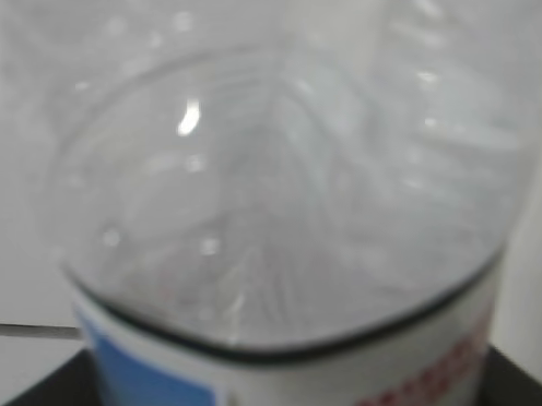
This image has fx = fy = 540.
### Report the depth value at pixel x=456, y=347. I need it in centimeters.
9.1 cm

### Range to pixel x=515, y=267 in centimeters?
22.9 cm

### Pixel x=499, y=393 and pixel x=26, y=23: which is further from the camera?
pixel x=26, y=23

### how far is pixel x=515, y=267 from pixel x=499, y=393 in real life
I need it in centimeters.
16.7 cm

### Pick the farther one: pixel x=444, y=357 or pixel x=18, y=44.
pixel x=18, y=44

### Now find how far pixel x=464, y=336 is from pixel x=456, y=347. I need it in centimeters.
0.6 cm

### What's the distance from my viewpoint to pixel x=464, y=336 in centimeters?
9.6 cm

